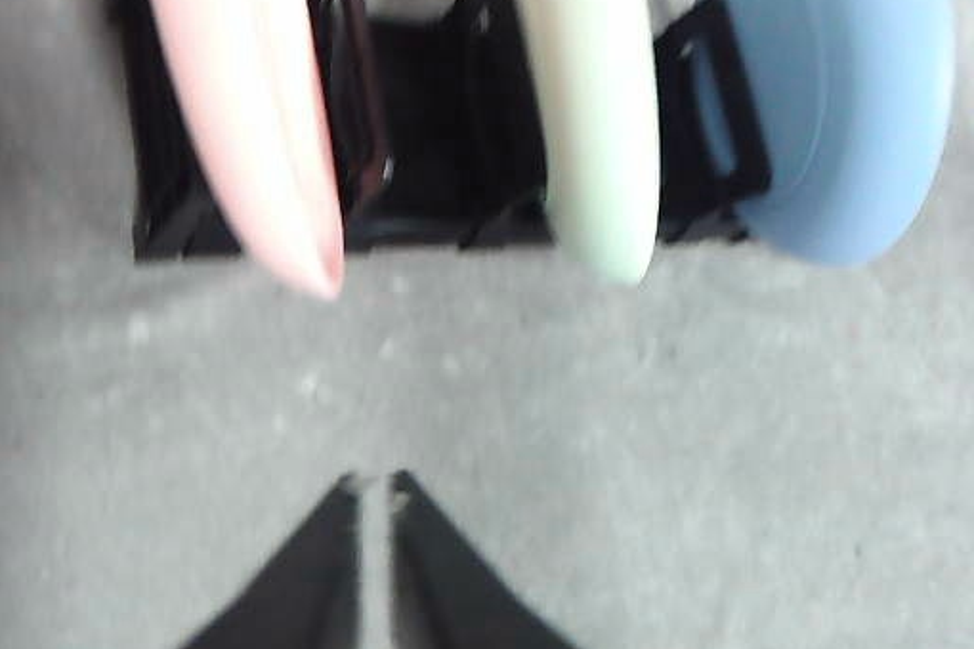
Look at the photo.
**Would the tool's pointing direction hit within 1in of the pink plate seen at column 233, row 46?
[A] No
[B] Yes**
A

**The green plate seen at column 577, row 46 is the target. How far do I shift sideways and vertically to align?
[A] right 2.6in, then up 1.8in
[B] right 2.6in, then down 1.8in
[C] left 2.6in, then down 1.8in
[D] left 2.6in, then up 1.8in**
A

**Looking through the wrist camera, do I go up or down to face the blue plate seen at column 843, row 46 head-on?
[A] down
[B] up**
B

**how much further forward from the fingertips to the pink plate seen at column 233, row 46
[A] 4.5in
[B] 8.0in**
A

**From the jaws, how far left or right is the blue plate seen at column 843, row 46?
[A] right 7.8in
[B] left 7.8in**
A

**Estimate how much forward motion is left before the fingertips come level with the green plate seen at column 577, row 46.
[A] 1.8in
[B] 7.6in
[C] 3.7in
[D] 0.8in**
B

